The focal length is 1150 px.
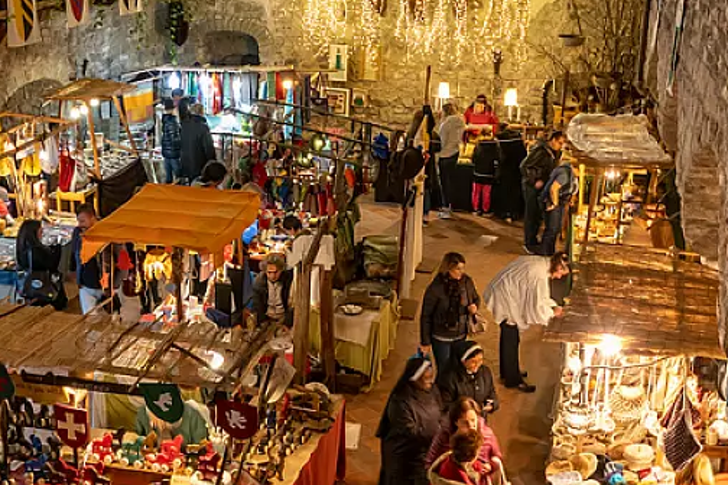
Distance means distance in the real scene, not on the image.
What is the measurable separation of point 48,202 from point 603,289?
722 cm

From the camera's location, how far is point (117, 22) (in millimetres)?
16898

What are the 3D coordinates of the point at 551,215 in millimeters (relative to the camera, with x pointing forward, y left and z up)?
(12795, -1994, 273)

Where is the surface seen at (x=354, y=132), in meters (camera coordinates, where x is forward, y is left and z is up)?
(15.43, 0.15, 1.45)

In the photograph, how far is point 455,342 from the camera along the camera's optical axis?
9324mm

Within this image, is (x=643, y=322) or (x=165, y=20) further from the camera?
(x=165, y=20)

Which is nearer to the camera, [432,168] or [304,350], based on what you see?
[304,350]

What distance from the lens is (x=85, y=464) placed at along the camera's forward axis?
7523 mm

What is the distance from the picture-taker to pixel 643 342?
708 cm

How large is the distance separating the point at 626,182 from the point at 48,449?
24.1 feet

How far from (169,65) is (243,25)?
1818 millimetres

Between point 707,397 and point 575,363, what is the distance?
99cm

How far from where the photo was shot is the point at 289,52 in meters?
19.5

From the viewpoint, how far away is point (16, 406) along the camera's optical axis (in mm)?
7510

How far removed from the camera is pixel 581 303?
300 inches

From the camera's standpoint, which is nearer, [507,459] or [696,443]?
[696,443]

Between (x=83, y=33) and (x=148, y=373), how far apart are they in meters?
10.00

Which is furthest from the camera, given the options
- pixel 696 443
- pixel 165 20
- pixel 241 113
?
pixel 165 20

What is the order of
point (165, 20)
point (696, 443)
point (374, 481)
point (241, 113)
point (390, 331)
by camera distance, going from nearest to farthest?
point (696, 443)
point (374, 481)
point (390, 331)
point (241, 113)
point (165, 20)

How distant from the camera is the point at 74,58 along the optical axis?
15633mm

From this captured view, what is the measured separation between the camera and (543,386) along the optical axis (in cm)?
1069

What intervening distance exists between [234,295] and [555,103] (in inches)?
394

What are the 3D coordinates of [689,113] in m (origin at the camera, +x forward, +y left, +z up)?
(9.59, -2.56, 1.01)
